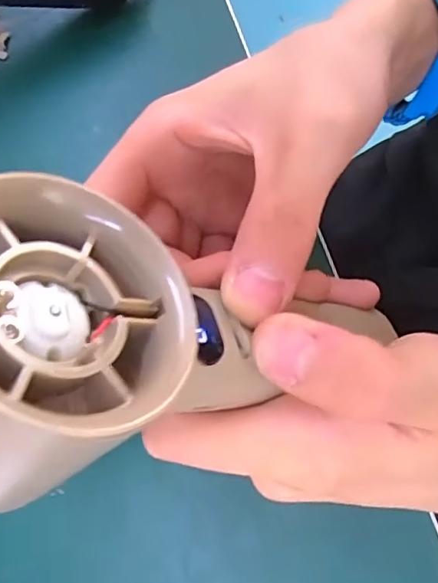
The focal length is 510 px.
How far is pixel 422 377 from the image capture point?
134mm

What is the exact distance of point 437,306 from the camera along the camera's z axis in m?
0.318

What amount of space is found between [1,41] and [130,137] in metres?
0.158

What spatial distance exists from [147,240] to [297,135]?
2.16 inches

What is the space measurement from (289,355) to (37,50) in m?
0.231

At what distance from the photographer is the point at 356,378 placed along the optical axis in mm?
128

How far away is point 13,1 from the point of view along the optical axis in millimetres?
230

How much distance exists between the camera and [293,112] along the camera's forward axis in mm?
145

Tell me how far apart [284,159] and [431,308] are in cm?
21.0

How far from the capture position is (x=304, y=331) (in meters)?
0.133

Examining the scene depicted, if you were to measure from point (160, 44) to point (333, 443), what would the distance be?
0.251 metres

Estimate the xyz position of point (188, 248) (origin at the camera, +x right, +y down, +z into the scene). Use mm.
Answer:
(-13, -18, 195)

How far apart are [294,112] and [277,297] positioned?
0.054 metres

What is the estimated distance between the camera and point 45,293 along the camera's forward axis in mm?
108

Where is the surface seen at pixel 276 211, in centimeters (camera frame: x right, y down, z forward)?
(1.5, -2.3, 14.1)

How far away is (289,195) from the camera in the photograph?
0.462 feet

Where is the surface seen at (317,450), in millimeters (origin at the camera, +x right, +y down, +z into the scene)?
(24, 39, 140)

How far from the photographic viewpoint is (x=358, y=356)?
0.130m
